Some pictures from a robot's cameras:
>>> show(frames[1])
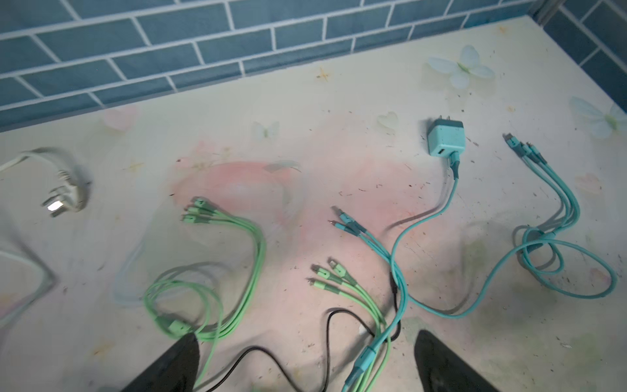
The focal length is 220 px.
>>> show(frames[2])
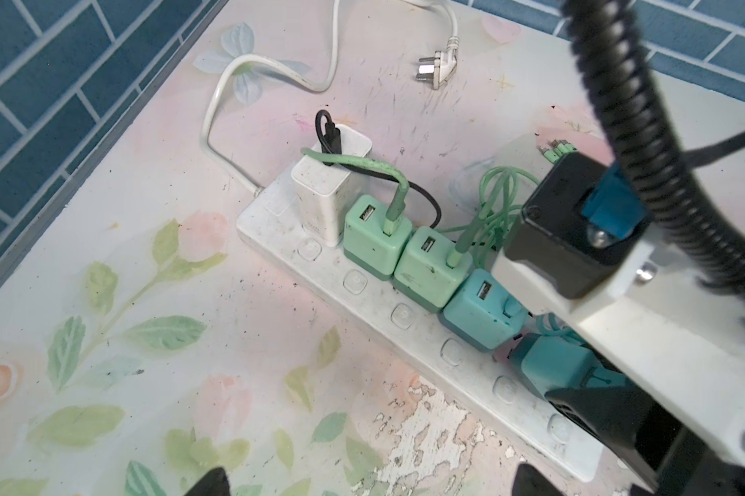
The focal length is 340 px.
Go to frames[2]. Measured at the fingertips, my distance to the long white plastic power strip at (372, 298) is seven inches.
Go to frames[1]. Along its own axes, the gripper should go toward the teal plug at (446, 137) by eight inches to the right and two inches up.
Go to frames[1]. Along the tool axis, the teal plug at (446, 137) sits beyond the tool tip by ten inches.
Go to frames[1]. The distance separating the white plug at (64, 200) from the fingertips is fourteen inches.
